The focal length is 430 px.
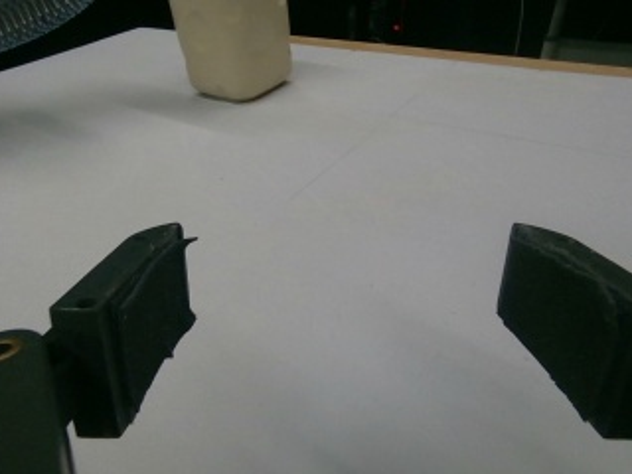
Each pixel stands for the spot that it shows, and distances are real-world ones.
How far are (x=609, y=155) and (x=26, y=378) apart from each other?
31.8cm

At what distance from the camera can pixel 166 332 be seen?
86mm

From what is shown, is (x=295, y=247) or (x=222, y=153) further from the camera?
(x=222, y=153)

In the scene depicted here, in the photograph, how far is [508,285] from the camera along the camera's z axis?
0.319 ft

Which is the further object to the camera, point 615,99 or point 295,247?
point 615,99

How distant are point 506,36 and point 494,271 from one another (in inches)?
62.34

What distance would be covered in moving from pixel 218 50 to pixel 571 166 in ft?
0.914

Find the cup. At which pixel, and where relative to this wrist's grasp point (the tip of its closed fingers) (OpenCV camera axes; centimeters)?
(232,44), offset (-7.6, -16.4, 23.7)

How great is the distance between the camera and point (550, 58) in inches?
56.11

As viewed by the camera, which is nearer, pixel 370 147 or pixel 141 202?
pixel 141 202

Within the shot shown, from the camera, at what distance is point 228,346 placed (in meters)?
0.175

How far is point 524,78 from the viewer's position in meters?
0.388

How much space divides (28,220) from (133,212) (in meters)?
0.066

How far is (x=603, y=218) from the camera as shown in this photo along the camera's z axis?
0.223m

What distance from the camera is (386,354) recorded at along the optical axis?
0.168 m

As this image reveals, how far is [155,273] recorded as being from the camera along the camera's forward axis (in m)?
0.080

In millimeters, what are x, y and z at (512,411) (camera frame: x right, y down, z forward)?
(67, 59, 146)

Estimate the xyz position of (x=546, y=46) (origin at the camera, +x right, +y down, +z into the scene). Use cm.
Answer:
(75.6, -62.8, 141.5)
